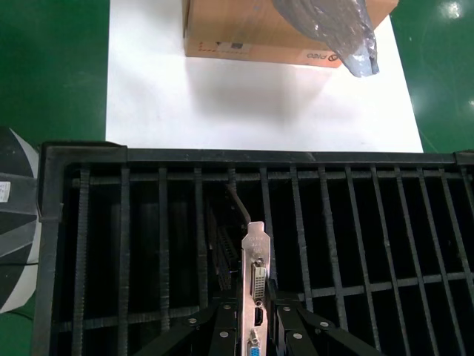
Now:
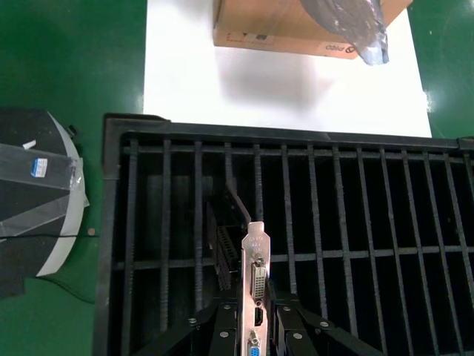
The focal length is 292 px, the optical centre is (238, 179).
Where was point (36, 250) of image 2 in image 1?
out of view
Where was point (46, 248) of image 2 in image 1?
[10, 280]
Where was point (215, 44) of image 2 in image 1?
[186, 55]
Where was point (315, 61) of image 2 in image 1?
[296, 70]
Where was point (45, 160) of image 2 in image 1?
[8, 183]
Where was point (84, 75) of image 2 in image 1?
[55, 89]
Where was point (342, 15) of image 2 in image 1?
[323, 19]
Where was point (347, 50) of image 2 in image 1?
[330, 58]
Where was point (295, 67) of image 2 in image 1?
[275, 78]
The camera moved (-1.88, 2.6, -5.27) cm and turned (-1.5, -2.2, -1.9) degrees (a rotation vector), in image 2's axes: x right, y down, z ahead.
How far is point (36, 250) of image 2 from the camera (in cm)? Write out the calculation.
Match in image 1: out of view, so can't triangulate
Depth ≈ 82.6 cm
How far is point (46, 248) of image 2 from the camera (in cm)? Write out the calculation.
Match in image 1: (10, 280)
Lens distortion: small
Without the rotation = (10, 280) rotated by (1.5, 2.2, 1.9) degrees = (26, 262)
Disparity in x = 26 - 46 = -20 px
Pixels from centre = 26 - 238 = -212 px
Depth = (focal length × move right - pixels from centre × move ahead) / disparity = (292 × (-1.88) - (-212) × (-5.27)) / (-20) = (-548.96 - 1117.24) / (-20) = -1666.2 / (-20) = 83.3 cm
